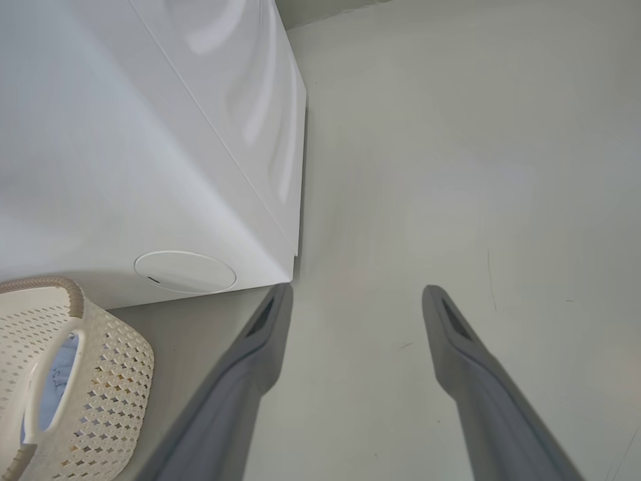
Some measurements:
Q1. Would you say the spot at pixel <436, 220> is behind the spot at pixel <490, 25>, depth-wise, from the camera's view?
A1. No.

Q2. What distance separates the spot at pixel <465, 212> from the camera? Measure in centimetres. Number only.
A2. 39.8

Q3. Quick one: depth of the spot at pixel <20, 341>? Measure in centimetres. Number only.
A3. 47.2

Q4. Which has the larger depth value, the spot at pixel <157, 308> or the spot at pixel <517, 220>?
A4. spot at pixel <157, 308>

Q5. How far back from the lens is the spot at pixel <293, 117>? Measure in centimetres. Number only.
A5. 50.9

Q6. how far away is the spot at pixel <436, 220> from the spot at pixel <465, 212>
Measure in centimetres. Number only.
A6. 3.7

